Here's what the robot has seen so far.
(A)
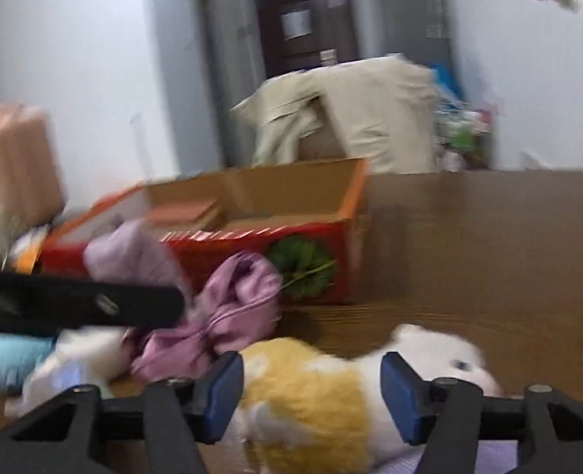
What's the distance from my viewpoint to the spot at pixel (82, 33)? Approx. 2.72 meters.
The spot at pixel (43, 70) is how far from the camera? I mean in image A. Approx. 2.89 meters.
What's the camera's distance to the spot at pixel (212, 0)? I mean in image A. Approx. 3.71 meters.
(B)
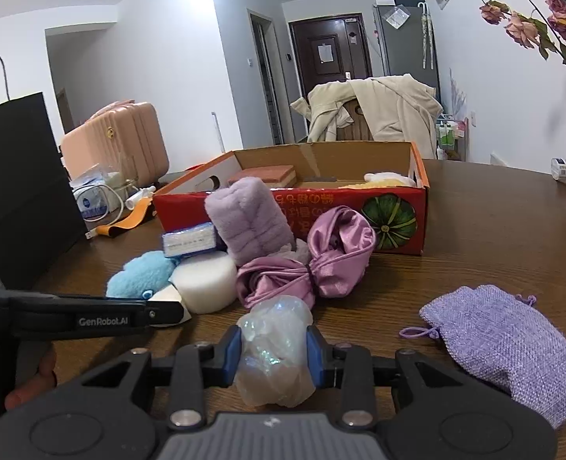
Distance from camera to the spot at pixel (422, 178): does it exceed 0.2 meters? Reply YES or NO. YES.
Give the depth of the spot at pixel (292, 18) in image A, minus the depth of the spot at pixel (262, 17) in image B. 1.24 meters.
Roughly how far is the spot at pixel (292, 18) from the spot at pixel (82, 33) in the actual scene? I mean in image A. Approx. 2.53 meters.
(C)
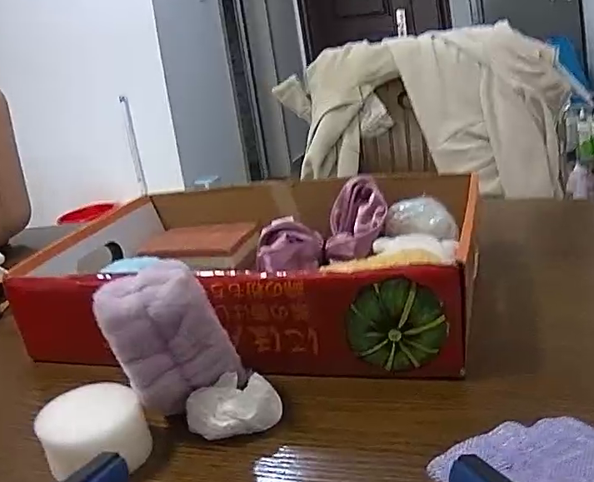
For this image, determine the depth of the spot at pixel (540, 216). Approx. 0.62 meters.
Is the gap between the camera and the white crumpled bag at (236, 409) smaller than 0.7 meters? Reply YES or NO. YES.
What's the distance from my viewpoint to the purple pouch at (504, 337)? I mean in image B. Approx. 0.13 meters.
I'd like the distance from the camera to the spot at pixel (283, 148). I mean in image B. Approx. 0.51 meters.
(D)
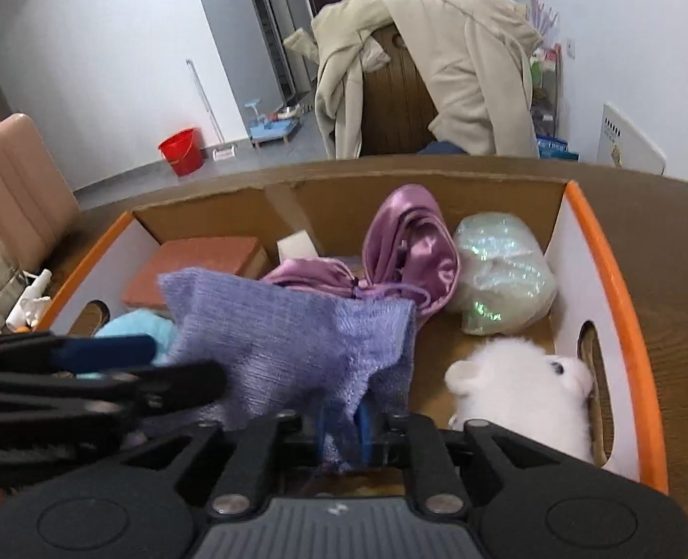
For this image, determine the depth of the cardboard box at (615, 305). Approx. 0.11 meters.
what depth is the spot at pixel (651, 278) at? Approx. 0.20 meters.
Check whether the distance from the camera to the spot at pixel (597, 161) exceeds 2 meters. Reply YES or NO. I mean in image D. NO.
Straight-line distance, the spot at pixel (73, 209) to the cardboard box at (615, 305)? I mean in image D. Approx. 0.65 meters.
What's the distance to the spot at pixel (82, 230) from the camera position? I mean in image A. Approx. 0.48 meters.
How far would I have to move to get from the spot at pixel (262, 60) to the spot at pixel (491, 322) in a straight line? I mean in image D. Approx. 3.29 meters.
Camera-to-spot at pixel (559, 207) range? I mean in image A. Approx. 0.47 meters.
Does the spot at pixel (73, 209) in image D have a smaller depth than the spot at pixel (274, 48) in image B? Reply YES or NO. YES.
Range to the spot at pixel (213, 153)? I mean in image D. Approx. 2.66 meters.
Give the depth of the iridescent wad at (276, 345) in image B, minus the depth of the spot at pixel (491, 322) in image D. -0.05 meters.
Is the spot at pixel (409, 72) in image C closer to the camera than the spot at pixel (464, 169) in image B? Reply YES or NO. NO.
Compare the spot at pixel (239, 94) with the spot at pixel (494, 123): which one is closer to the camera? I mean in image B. The spot at pixel (494, 123).
